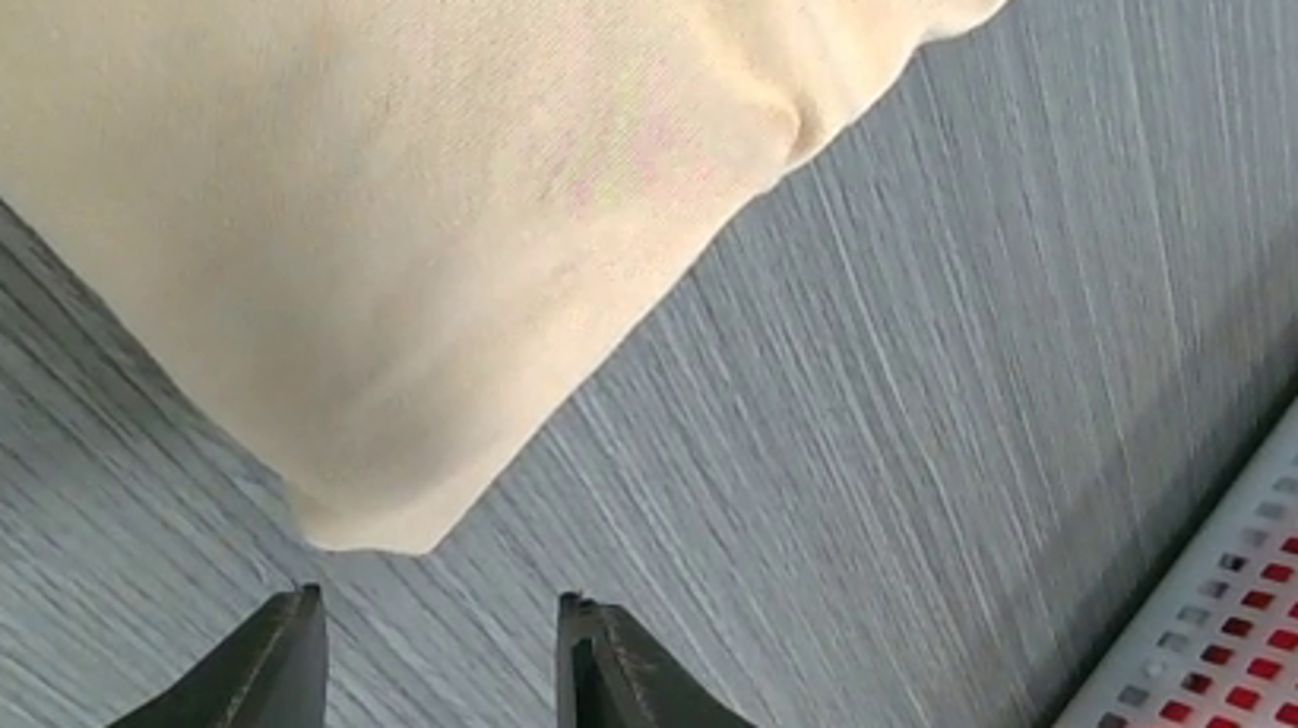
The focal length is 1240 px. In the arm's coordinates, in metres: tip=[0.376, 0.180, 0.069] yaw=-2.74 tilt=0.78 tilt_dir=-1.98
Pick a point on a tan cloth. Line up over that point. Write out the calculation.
Tan cloth: at (378, 49)
Going straight down, the gripper lands at: (330, 552)
Offset right in the image ≈ 0.002 m
Offset up in the image ≈ 0.066 m
Image right, in the arm's axes = (cos(yaw), sin(yaw)) = (cos(-2.74), sin(-2.74)) = (-0.920, -0.391)
Image up, in the arm's axes = (-sin(yaw), cos(yaw)) = (0.391, -0.920)
Move = offset right · image right + offset up · image up = 0.002 · (-0.920, -0.391) + 0.066 · (0.391, -0.920) = (0.024, -0.062) m
Goal = tip + move = (0.376, 0.180) + (0.024, -0.062) = (0.400, 0.118) m
Length of the move = √(0.024² + (-0.062)²) = 0.066 m
Lined up already (within 0.02 m)? 0.066 ≥ 0.02, so no
